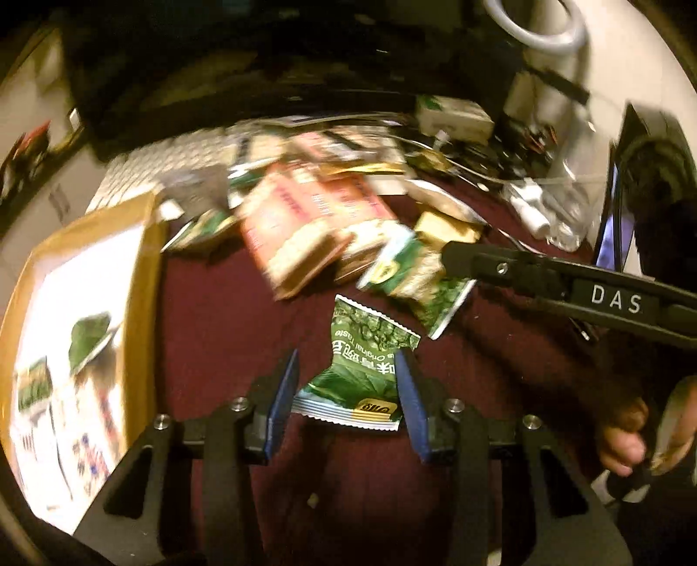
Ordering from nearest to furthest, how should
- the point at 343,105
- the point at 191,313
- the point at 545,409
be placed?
the point at 545,409, the point at 191,313, the point at 343,105

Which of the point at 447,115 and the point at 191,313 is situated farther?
the point at 447,115

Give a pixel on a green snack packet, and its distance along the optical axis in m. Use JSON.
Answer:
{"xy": [364, 370], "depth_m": 0.114}

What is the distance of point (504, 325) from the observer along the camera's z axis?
16.8 cm

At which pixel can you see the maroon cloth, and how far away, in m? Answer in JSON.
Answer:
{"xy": [218, 314], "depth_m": 0.169}

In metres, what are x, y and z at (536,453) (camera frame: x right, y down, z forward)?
(0.053, 0.046, 0.049)

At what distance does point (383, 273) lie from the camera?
0.577 feet

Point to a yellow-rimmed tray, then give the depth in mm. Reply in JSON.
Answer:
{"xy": [144, 279], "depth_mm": 155}

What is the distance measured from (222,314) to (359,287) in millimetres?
97

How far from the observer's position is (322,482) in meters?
0.11

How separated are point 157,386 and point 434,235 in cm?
21.6

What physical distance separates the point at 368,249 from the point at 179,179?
0.17m

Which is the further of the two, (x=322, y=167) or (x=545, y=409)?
(x=322, y=167)

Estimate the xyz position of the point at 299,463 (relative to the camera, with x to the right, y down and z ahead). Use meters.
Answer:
(-0.024, 0.090, 0.114)

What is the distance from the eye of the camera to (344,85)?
0.29 meters

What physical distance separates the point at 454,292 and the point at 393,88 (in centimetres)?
32.0

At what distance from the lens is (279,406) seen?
0.08 metres

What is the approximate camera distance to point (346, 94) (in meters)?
0.30

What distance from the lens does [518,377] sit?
142mm

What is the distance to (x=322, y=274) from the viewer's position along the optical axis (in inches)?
7.53
